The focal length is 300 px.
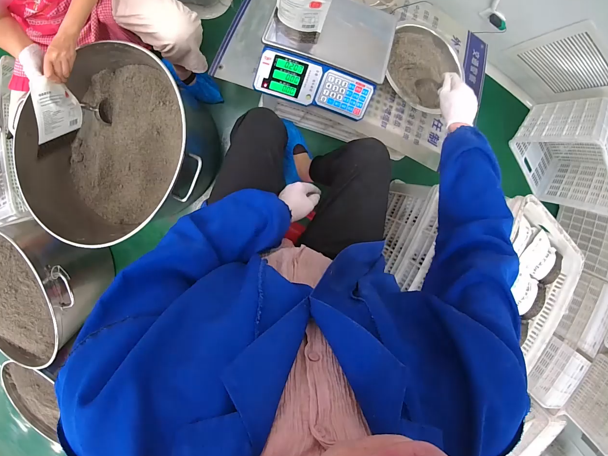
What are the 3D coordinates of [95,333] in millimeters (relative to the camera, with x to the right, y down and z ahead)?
(-178, 96, 201)

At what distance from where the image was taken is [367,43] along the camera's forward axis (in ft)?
1.994

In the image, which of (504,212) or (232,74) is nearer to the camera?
(504,212)

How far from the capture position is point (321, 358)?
255 mm

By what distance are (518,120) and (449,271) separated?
1425 millimetres

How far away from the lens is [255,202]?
517 millimetres

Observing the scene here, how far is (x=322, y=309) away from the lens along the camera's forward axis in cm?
28.3

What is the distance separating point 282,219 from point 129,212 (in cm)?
62.2

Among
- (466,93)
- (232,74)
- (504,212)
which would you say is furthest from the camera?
(232,74)

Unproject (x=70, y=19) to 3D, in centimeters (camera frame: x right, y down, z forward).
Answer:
(-48.4, -45.3, 36.6)

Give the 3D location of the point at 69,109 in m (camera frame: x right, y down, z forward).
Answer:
(-0.515, -0.265, 0.470)

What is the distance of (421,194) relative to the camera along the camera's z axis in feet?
3.044

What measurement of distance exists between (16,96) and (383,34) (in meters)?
1.044

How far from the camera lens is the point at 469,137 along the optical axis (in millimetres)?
443

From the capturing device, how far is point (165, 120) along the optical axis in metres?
0.763

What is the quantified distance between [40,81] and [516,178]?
6.514 ft

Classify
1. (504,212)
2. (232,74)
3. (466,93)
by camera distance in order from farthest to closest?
(232,74), (466,93), (504,212)

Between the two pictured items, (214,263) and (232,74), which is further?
(232,74)

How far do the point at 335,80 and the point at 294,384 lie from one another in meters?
0.654

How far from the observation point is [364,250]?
1.936 feet

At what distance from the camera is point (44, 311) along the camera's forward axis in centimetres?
60.8

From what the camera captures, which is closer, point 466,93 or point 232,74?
point 466,93

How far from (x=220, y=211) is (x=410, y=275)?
60.8 cm
